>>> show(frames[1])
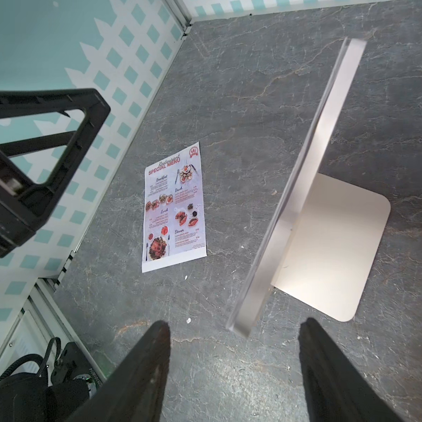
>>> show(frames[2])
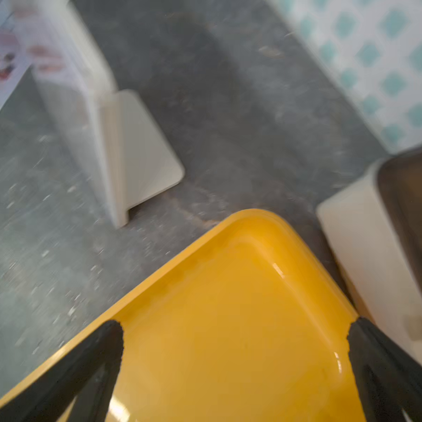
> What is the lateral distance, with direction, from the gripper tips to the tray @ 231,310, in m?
0.005 meters to the left
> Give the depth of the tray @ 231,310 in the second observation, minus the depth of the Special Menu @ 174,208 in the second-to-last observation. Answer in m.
-0.146 meters
